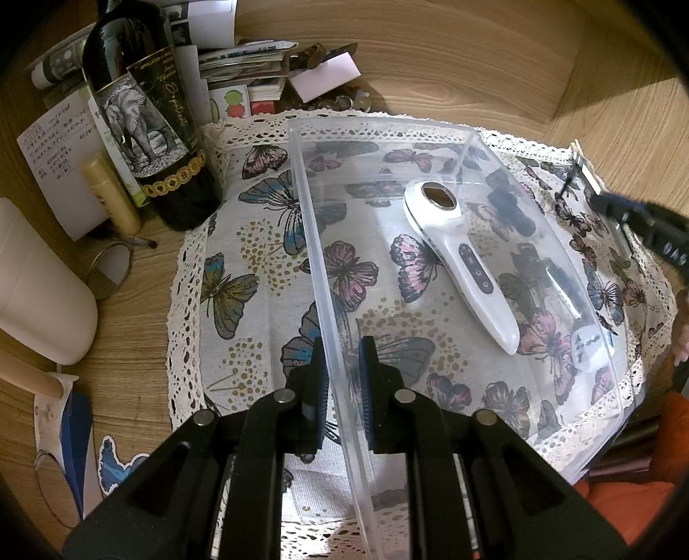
The surface at 208,330 vs the surface at 222,128: is the first one farther from the camera? True or false?
False

Would the surface at 152,242 be more than 20in from the camera in this shot? True or false?
False

The surface at 427,371 is how far from the camera, in inches? Use a full sentence.
From the look of it, the surface at 427,371 is 6.2in from the camera.

Need the camera-distance difference: the surface at 176,216 minus the dark wine bottle located at 146,116. In inches, please. Use a full sentence.
The distance from the camera to the surface at 176,216 exceeds that to the dark wine bottle located at 146,116 by 3.3in.

Check if the surface at 413,249 is closer to camera than the surface at 439,368. True or false?
False

From the viewpoint of this shot, is the butterfly cloth located at 241,267 under 5in away? True or false?
False

Measure how far the butterfly cloth located at 241,267 and the dark wine bottle located at 146,116 are from each other. In inches, please. Use a full sentence.
The distance from the butterfly cloth located at 241,267 to the dark wine bottle located at 146,116 is 5.4in.

What is the direct line distance between the surface at 208,330 and the surface at 152,242, in inches? Use a full sentence.
distance from the surface at 208,330 to the surface at 152,242 is roughly 4.9in

